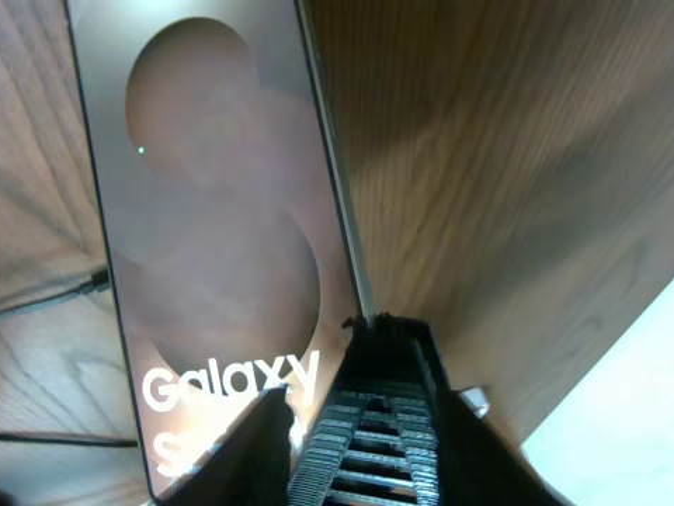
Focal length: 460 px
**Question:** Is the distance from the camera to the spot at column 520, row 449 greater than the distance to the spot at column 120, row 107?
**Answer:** Yes.

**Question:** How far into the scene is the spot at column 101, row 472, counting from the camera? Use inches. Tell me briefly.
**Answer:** Approximately 18.9 inches.

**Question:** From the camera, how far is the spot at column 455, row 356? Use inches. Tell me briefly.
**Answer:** Looks like 19.4 inches.

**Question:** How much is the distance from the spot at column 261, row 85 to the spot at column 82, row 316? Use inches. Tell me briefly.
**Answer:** Somewhere around 9.2 inches.

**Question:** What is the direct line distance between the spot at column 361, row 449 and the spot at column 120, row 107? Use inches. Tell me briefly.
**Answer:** Looks like 4.5 inches.

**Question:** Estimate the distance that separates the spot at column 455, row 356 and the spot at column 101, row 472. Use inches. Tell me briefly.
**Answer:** Approximately 15.1 inches.

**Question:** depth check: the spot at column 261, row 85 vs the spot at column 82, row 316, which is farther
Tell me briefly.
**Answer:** The spot at column 82, row 316, by depth.

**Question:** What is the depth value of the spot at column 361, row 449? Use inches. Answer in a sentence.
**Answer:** I'd say 4.1 inches.

